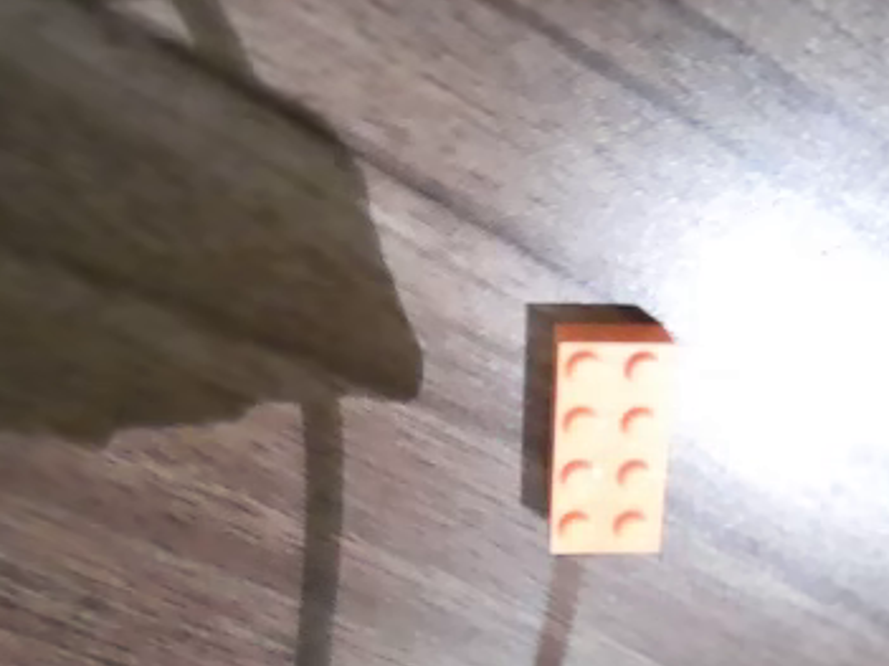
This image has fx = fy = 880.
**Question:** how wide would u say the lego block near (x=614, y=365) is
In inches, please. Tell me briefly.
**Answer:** For the lego block near (x=614, y=365), the width is 0.7 inches.

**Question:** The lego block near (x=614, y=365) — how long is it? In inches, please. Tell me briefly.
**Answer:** Along its longest axis, the lego block near (x=614, y=365) measures 1.4 inches.

